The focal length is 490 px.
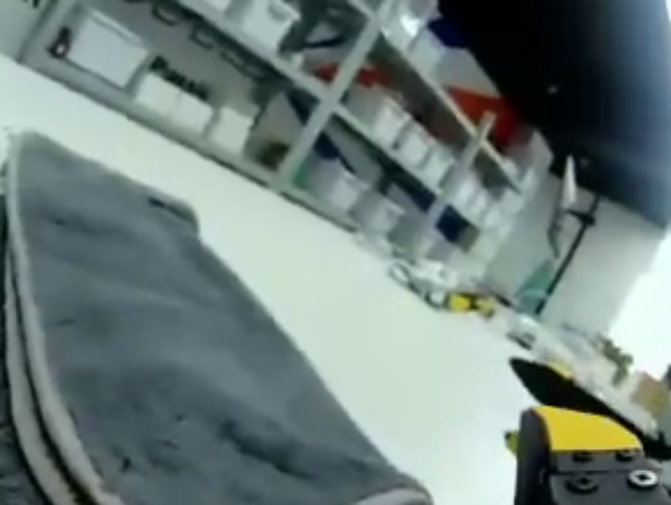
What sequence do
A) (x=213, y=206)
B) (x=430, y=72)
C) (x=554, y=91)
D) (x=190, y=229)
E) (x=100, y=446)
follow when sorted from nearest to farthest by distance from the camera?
(x=100, y=446), (x=190, y=229), (x=213, y=206), (x=430, y=72), (x=554, y=91)

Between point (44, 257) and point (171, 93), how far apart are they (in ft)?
7.778

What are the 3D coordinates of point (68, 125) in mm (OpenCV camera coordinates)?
(-365, -172, 586)

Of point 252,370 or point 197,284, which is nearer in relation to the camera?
point 252,370

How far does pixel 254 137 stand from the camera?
3028mm

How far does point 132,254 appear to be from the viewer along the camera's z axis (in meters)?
0.265

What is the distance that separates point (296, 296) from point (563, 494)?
453 mm

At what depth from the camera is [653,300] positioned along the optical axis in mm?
4568

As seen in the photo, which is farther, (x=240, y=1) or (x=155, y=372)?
(x=240, y=1)

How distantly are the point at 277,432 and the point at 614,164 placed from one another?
559.0 centimetres

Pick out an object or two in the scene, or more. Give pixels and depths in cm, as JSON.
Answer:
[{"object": "grey towel", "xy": [157, 374], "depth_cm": 17.6}]

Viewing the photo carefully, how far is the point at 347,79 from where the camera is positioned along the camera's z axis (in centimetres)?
261.3

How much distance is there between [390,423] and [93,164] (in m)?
0.302

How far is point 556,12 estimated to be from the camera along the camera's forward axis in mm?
3066

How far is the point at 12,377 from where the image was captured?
12.4cm

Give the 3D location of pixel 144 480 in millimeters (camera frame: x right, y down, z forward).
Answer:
(-51, 67, 122)

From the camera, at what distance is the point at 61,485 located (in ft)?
0.332

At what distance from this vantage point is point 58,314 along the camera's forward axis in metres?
0.167
